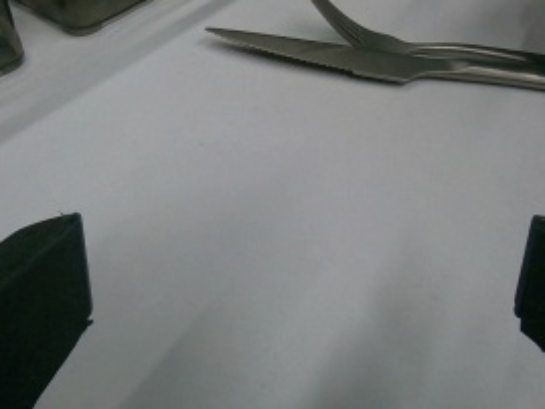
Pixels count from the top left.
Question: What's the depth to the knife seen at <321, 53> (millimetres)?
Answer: ~208 millimetres

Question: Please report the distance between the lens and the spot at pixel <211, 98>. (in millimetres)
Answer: ~189 millimetres

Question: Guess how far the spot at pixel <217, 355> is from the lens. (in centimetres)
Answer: ~12.4 centimetres

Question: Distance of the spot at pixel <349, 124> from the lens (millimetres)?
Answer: ~190 millimetres

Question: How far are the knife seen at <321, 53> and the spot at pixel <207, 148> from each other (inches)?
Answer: ~3.1 inches

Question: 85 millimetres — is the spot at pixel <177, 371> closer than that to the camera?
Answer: No

